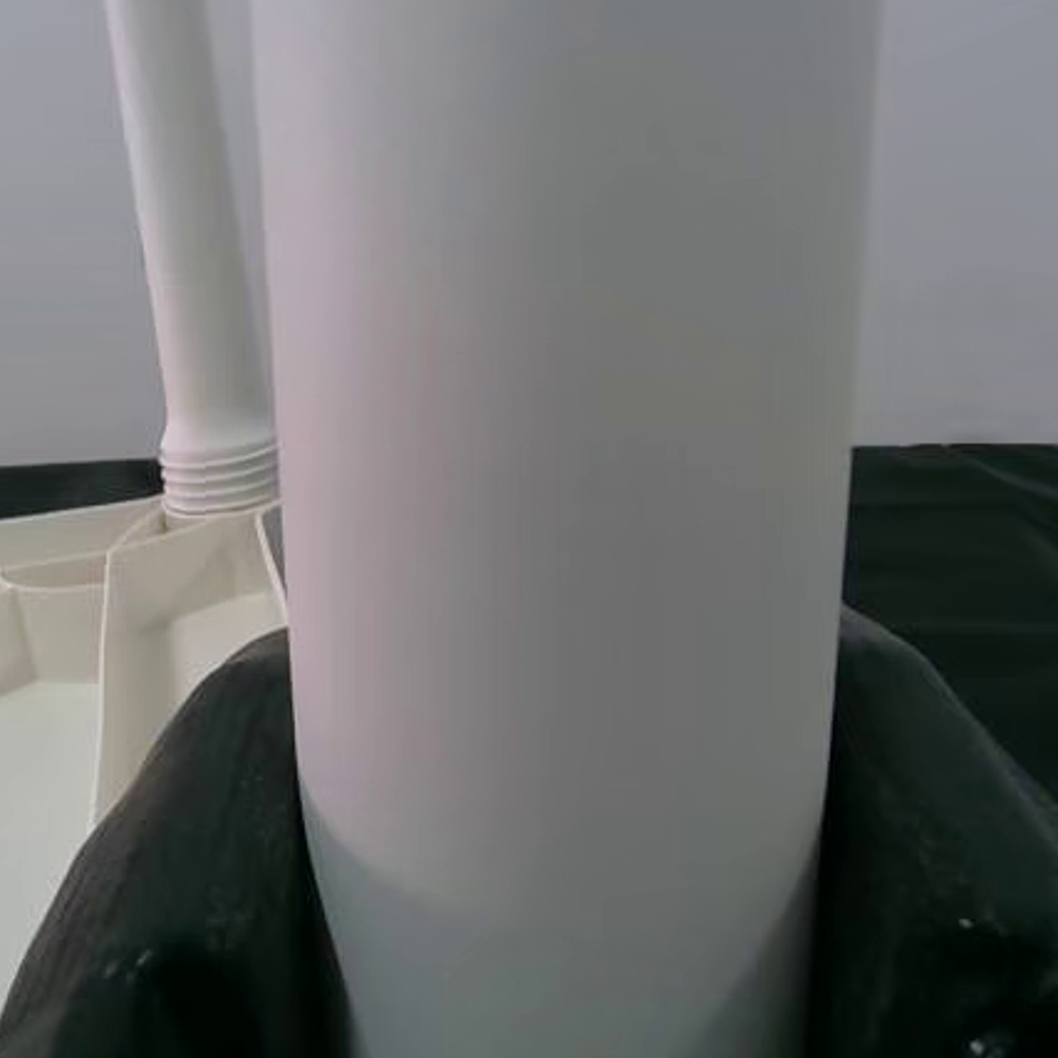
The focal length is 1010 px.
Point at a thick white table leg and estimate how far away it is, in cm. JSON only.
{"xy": [561, 192], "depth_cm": 5.3}
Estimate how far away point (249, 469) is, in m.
0.342
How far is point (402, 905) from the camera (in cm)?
6.1
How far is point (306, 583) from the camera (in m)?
0.064
